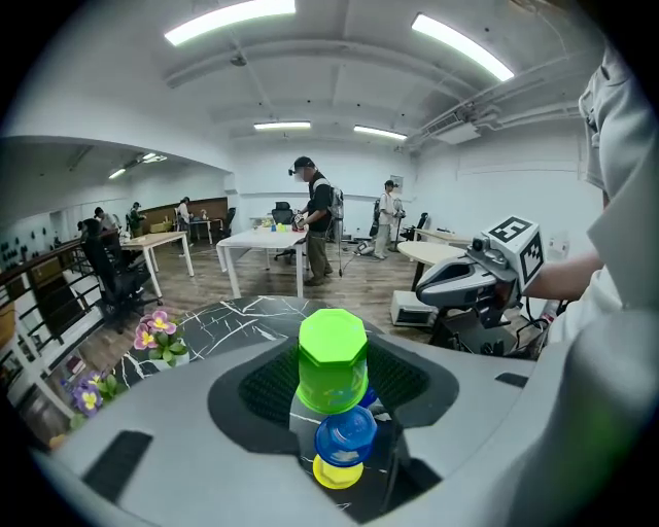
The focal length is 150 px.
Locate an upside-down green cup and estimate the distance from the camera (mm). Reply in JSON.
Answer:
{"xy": [332, 356], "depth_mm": 85}

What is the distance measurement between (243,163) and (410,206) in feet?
16.621

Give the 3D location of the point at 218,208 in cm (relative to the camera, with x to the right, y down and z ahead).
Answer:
(-326.0, -158.1, 383.7)

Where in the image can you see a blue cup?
(346, 435)

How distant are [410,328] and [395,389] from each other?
164.2 cm

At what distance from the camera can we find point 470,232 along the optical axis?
2539mm

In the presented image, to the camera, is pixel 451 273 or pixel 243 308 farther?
pixel 243 308

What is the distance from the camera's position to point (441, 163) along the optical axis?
306.4 cm

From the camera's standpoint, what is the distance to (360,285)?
220.7cm

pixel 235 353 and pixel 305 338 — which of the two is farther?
pixel 305 338

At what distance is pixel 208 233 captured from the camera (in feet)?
12.387

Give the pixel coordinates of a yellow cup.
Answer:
(338, 473)

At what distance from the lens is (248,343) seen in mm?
359

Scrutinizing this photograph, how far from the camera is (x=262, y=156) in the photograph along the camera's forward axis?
11.704 ft

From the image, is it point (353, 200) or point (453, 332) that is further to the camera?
point (353, 200)

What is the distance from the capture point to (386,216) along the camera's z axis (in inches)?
120.52

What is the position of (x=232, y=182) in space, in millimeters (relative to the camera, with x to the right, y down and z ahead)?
(-2755, -2237, 3652)

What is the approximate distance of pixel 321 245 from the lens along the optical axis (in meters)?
1.914

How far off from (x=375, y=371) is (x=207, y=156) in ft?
14.298

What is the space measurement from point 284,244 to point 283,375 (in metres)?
1.294
